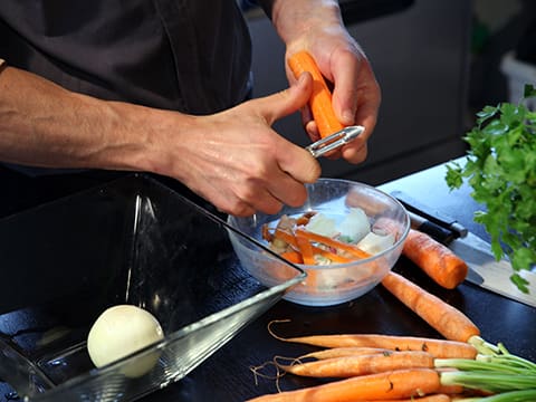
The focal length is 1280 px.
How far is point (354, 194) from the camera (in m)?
1.479
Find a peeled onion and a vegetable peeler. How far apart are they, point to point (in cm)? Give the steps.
Peeled onion: pixel (124, 337), depth ≈ 124.8 cm
Vegetable peeler: pixel (334, 141), depth ≈ 133.7 cm
Difference across the image ≈ 28.6 cm
Depth difference = 133.7 − 124.8 = 8.9 cm
Distance = √(difference across the image² + depth difference²) = √(28.6² + 8.9²) = 30.0 cm
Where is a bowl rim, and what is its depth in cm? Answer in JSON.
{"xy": [359, 260], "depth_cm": 131.5}
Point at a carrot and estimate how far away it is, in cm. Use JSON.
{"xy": [386, 343], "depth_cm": 130.2}
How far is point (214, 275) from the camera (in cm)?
134.7
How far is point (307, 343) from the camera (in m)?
1.318
